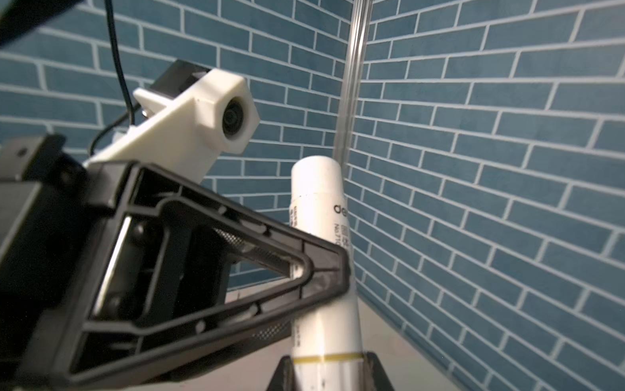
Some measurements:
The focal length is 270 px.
How far is the stick @ <323, 196> from me, looking through this camera? Answer in centimeters.

Roughly 10.9cm.

Straight-line distance, the spot at pixel <185, 88> to the stick @ <323, 196>? Answer in centimeters.

Looks like 9.7cm.

Estimate the camera's range to the spot at pixel <348, 154>. Answer in centimeters.

77.0cm or so.

Okay, the spot at pixel <56, 304> versus the spot at pixel <492, 217>: which one's closer to the camera?

Looks like the spot at pixel <56, 304>.

Which one's nearer, the spot at pixel <533, 225> or the spot at pixel <267, 298>?

The spot at pixel <267, 298> is closest.

Please report the distance between the lens and the spot at pixel <116, 198>. Answer in centimeters.

9.0cm or so.

